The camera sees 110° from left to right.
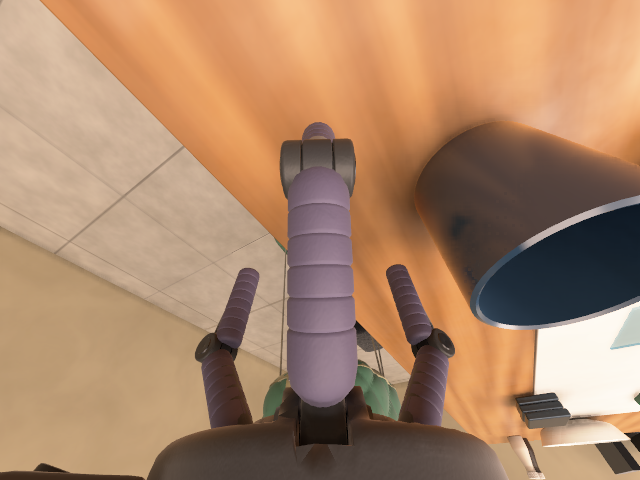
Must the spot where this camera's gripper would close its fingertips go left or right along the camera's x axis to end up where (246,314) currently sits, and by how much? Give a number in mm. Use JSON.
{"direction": "left", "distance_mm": 42}

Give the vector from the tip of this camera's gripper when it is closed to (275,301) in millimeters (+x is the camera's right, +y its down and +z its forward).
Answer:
(-364, 502, 1712)

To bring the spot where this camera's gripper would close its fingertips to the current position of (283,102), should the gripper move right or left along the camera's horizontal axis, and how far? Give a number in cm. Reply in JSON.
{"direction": "left", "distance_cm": 2.3}

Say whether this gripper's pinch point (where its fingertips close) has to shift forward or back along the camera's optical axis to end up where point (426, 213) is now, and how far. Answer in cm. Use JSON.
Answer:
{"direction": "forward", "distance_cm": 2.1}

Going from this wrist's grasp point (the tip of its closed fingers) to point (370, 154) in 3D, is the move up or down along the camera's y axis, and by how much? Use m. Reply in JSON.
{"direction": "up", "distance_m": 0.060}

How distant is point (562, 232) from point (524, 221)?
92 mm

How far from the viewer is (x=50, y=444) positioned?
1.16m

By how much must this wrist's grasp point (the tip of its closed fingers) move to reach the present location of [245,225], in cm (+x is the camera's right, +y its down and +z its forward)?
(-43.8, -8.5, 119.5)

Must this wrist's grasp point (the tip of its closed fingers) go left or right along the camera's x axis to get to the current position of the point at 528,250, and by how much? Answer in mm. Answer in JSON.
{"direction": "right", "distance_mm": 143}

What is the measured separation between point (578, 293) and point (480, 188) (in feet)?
0.29

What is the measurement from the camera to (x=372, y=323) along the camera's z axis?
12.32 inches

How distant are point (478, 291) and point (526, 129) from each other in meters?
0.10

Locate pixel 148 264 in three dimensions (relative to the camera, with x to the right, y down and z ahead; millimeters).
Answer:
(-1168, 167, 1539)

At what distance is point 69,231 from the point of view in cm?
134.4

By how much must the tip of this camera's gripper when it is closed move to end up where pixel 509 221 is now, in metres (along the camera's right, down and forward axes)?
(0.077, -0.008, -0.039)

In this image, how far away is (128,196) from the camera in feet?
3.92

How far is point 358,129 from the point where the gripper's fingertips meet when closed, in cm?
7.7

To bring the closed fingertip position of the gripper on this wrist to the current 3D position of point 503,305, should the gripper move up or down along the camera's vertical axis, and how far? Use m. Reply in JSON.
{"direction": "down", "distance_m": 0.040}

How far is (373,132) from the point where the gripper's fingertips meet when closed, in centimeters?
8.0

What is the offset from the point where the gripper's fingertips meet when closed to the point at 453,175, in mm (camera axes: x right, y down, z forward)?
(77, -37, -2)
